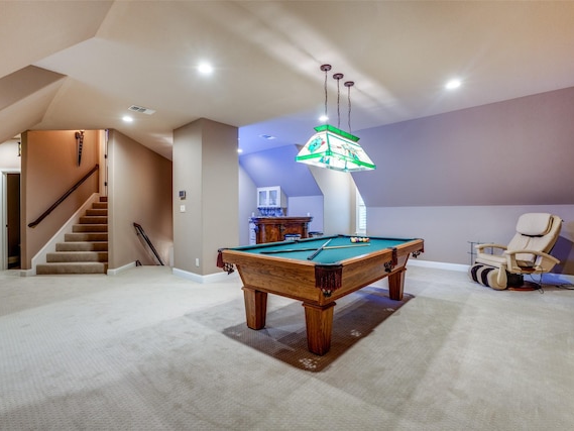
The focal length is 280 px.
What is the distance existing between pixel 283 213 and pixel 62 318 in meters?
6.00

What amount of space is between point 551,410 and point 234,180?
4.63 metres

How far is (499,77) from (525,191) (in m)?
2.57

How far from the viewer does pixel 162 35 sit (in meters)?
2.42

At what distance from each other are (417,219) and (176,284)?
5.02m

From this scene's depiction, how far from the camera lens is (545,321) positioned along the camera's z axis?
304 cm

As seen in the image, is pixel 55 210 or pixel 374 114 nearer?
pixel 374 114

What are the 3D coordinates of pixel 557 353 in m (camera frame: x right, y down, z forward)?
(2.20, 1.12, 2.36)

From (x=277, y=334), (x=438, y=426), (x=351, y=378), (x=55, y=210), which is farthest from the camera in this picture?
(x=55, y=210)

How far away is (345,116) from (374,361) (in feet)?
12.3

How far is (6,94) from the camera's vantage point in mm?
2902

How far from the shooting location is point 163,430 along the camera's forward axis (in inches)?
58.8

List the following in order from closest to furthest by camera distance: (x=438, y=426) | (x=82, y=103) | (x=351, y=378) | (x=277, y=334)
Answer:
1. (x=438, y=426)
2. (x=351, y=378)
3. (x=277, y=334)
4. (x=82, y=103)

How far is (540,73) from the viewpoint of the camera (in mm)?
3260

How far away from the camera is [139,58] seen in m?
2.77

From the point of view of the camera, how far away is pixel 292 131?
5652 millimetres

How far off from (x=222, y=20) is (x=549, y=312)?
454 centimetres

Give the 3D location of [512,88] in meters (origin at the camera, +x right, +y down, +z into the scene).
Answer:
(2.85, -1.61, 3.66)

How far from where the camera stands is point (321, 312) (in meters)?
2.25

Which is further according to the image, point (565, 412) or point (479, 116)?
point (479, 116)

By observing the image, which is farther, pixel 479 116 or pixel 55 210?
pixel 55 210

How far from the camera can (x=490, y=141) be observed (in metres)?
4.62

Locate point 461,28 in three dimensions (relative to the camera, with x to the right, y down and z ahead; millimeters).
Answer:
(1470, -1577, 2431)
